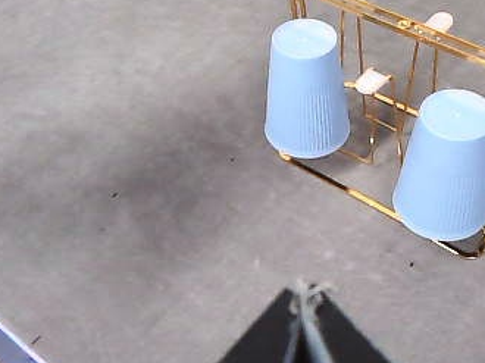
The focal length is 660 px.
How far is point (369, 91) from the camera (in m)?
0.515
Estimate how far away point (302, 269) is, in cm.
58.3
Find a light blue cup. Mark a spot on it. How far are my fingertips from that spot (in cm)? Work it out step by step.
Where the fingertips would meet: at (313, 334), depth ~ 12.3 cm
Light blue cup: at (307, 110), depth ~ 54.7 cm
Forward = object depth - fingertip depth = 54.7 - 12.3 = 42.4 cm
Right of the fingertips ~ -0.2 cm
Down from the fingertips ~ -8.3 cm
Distance = sqrt(forward**2 + right**2 + down**2) = sqrt(42.4**2 + (-0.2)**2 + (-8.3)**2) = 43.2 cm
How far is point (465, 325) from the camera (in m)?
0.540
